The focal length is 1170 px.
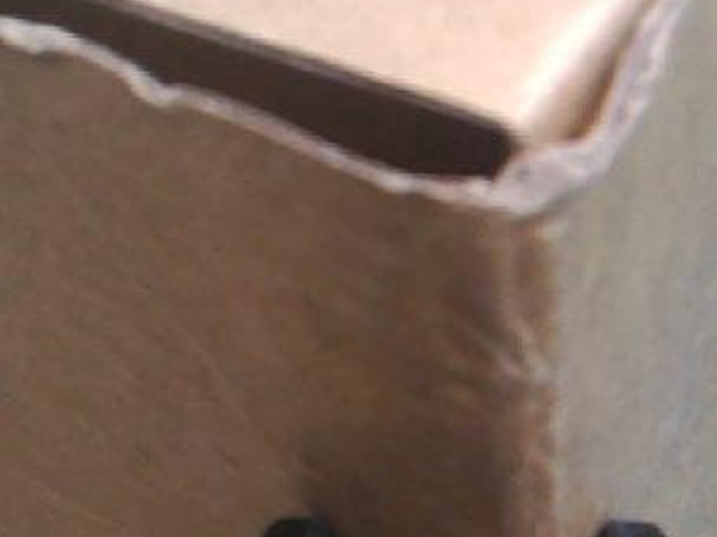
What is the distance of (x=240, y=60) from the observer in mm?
87

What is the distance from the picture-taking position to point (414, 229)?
7.9 cm

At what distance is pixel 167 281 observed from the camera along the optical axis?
4.18 inches

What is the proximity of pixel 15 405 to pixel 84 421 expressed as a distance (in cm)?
1.6

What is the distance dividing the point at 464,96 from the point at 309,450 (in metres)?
0.05

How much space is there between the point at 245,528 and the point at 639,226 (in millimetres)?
65

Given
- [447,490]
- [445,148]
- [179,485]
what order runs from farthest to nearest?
[179,485] → [447,490] → [445,148]

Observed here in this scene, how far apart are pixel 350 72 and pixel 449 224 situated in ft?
0.04

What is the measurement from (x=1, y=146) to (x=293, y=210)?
0.04m

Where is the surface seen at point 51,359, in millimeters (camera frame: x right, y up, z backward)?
(-34, -10, -135)

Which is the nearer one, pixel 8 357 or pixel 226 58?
pixel 226 58

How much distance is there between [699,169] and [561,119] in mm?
28

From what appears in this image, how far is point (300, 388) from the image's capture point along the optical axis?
10.5cm

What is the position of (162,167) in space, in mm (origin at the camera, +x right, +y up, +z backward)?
(-15, 8, -94)

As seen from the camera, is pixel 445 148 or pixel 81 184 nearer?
pixel 445 148

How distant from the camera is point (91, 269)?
11.3cm

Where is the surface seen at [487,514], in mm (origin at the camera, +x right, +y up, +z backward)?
(11, -21, -99)

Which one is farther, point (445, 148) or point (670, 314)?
point (670, 314)

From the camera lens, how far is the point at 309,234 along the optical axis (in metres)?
0.09

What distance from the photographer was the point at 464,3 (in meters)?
0.08

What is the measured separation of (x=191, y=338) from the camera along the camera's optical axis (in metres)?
0.11

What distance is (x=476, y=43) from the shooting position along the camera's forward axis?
0.263 feet

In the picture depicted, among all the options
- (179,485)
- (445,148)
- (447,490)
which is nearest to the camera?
(445,148)
